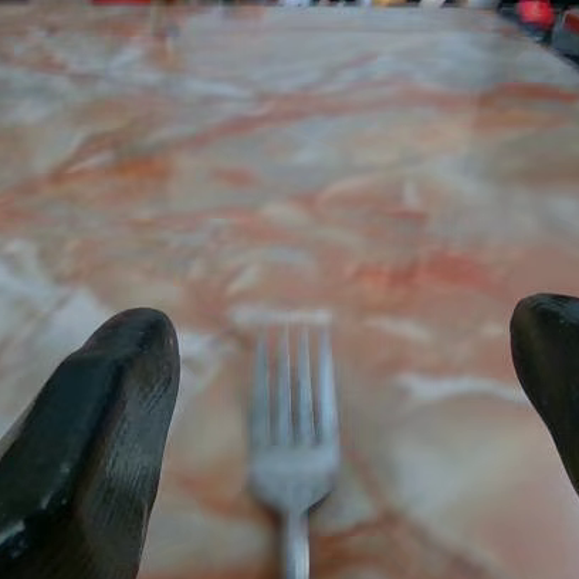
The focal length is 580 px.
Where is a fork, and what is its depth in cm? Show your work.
Pixel: (291, 436)
Edge pixels: (249, 469), (338, 469)
Apparent size = 338 - 249 = 89 px
Actual size ~ 2.3 cm
Depth = focal length * actual size / apparent size = 580 * 2.3 / 89 = 15.0 cm
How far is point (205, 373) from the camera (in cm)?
18.2
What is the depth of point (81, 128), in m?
0.37
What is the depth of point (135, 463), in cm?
7.5
